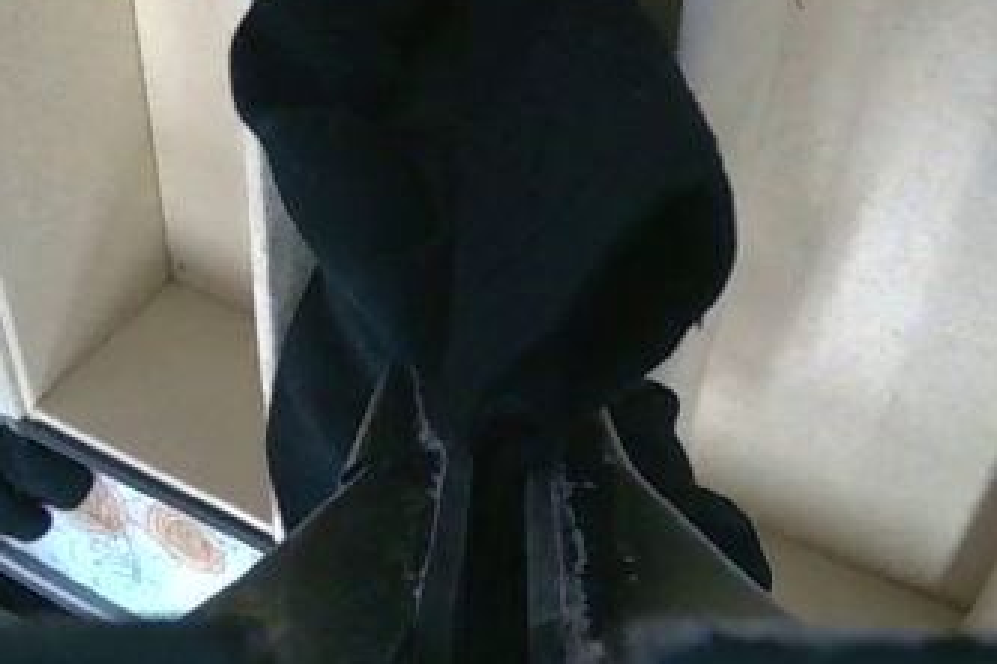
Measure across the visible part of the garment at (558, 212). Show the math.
Real size: about 4.0 cm
Edge pixels: (308, 238), (728, 196)
Size in pixels = sqrt((728 - 308)^2 + (238 - 196)^2) = 422 px
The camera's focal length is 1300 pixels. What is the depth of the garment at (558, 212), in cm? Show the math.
Depth = focal length * real size / size in pixels = 1300 * 4.0 / 422 = 12.3 cm
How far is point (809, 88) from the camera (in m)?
0.19
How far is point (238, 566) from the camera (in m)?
0.35
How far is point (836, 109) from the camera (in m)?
0.19
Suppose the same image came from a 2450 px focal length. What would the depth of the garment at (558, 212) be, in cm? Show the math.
Depth = focal length * real size / size in pixels = 2450 * 4.0 / 422 = 23.2 cm
